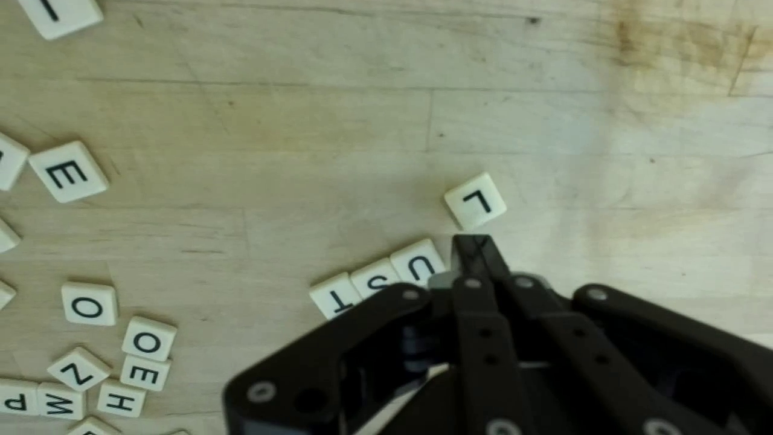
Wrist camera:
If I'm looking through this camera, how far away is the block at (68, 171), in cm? 15.3 cm
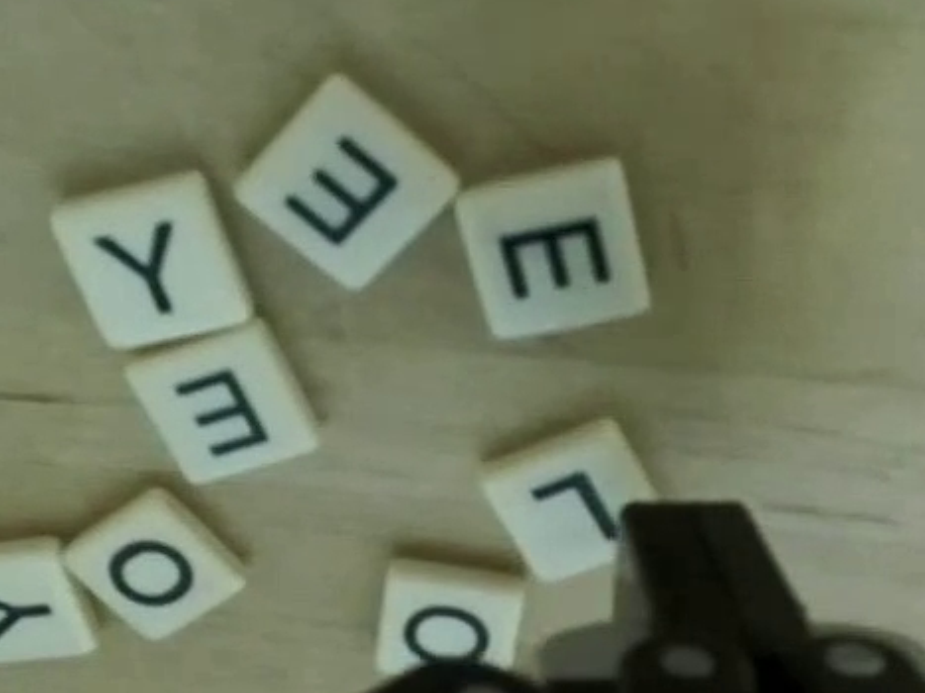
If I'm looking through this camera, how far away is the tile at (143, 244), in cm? 16.7 cm
